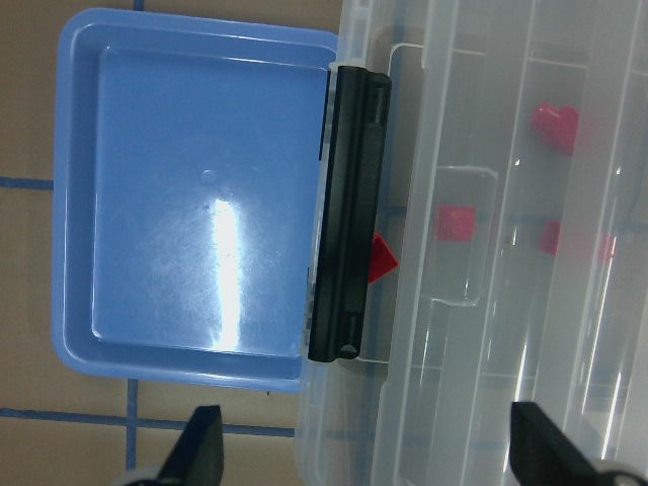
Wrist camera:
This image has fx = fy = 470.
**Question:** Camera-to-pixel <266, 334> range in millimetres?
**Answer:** 468 millimetres

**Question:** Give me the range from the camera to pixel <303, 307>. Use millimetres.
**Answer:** 464 millimetres

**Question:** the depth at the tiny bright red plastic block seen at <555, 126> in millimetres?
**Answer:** 434 millimetres

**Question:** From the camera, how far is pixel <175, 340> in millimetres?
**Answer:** 469 millimetres

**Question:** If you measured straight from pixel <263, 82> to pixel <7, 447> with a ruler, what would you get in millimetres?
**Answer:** 457 millimetres

